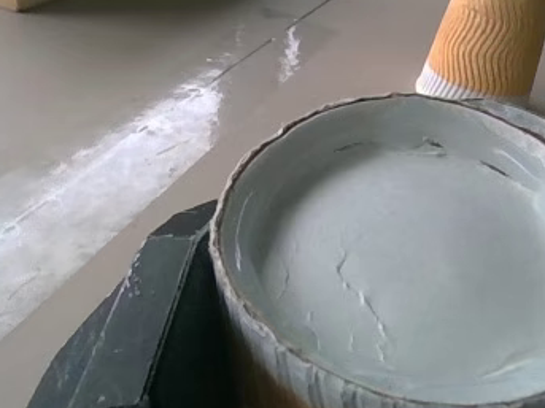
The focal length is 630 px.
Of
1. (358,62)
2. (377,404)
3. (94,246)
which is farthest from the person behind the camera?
(358,62)

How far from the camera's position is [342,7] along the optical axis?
481 mm

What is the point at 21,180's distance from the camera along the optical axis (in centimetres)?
27.4

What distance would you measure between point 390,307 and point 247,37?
361 millimetres

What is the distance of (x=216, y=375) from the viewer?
78mm

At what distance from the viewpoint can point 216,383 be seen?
0.077m

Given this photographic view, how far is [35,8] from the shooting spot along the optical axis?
0.405 metres

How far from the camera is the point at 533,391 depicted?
62 millimetres

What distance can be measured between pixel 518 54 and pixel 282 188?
289 mm

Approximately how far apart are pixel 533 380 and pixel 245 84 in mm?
312

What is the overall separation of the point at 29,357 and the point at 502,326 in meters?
0.171

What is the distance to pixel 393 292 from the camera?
76 mm

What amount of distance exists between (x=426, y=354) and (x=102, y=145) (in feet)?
0.831

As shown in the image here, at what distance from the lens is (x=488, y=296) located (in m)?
0.075

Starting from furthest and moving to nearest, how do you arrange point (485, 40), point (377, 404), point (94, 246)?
1. point (485, 40)
2. point (94, 246)
3. point (377, 404)

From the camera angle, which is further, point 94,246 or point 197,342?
point 94,246

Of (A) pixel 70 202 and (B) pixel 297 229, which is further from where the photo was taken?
(A) pixel 70 202

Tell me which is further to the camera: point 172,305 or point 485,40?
point 485,40

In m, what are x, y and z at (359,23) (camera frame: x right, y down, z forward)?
(0.065, -0.135, 0.458)

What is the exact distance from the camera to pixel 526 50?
331mm

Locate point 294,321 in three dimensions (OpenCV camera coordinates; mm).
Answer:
(3, 14, 73)

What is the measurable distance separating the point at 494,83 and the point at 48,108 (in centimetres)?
23.7

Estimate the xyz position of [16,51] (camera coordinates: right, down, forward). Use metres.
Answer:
(-0.140, -0.085, 0.358)
